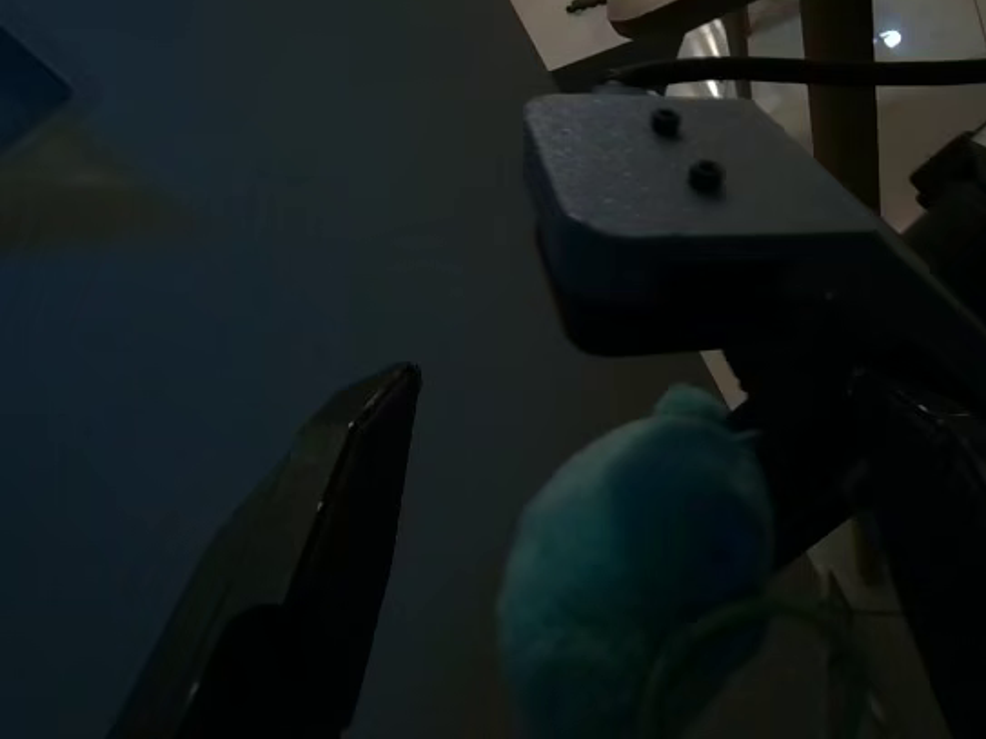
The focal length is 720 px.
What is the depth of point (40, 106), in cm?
15.7
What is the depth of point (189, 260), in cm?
21.3
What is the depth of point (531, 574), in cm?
11.4
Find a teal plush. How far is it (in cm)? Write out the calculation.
Pixel: (647, 534)
Edge pixels: (537, 495), (687, 624)
Size in the image = √((687 − 537)² + (624 − 495)²) = 198 px
Actual size ≈ 3.2 cm
Distance = focal length × actual size ÷ size in the image = 720 × 3.2 ÷ 198 = 11.6 cm
